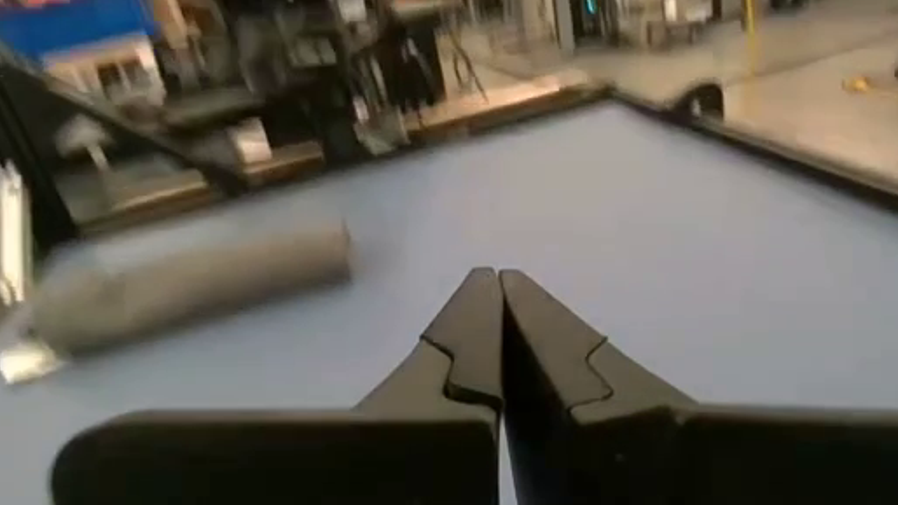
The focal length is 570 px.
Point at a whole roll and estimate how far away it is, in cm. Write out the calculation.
Position in the image: (102, 308)
Opposite edges: (31, 324), (350, 245)
Apparent span = √((350 − 31)² + (324 − 245)²) = 329 px
Physical span ≈ 23.7 cm
Distance = focal length × physical span / apparent span = 570 × 23.7 / 329 = 41.1 cm
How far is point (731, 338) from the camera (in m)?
0.316
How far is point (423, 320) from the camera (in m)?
0.395
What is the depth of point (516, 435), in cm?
8.4
